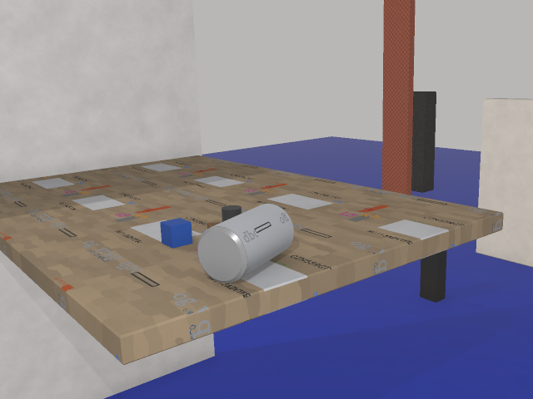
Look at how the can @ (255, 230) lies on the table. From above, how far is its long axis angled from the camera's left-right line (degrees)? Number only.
61
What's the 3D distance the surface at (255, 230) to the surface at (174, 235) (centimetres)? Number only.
16.9
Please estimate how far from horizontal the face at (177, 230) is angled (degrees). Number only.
90
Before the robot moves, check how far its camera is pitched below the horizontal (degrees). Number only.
13
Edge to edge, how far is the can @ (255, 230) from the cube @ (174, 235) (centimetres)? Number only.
8.9
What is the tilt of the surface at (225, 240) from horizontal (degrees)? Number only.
90
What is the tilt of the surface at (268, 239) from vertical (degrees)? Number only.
12
